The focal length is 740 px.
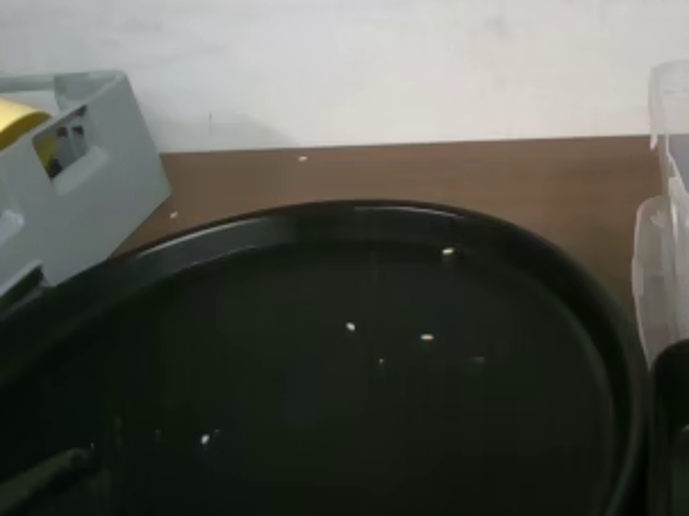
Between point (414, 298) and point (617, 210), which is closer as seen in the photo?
point (414, 298)

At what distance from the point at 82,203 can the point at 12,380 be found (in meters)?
0.143

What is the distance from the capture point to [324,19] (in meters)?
0.604

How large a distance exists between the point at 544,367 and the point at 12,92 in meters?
0.496

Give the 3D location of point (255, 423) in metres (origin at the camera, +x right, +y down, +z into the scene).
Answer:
(-0.041, 0.080, 0.372)

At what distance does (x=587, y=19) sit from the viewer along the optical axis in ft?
1.769

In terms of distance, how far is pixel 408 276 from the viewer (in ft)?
1.496

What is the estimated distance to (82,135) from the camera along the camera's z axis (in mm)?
545

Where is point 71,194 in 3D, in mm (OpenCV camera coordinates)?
(-180, -44, 526)

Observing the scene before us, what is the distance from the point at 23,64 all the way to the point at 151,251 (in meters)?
0.318

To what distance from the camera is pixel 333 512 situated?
0.314m

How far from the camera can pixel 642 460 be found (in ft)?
0.896

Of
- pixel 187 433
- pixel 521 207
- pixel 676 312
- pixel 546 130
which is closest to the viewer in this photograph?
pixel 676 312

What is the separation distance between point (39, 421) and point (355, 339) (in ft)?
0.540

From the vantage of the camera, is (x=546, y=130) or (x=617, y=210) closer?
(x=617, y=210)

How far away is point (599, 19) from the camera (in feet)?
1.761

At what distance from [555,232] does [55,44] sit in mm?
484

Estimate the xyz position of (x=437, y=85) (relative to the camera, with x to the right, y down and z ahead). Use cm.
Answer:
(7.9, -14.4, 60.5)

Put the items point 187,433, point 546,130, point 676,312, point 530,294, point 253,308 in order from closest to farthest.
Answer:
point 676,312, point 187,433, point 530,294, point 253,308, point 546,130

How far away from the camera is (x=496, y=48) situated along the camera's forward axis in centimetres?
57.3

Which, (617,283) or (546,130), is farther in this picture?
(546,130)

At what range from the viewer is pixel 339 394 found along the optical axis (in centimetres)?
37.6

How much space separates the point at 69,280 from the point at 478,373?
10.26 inches
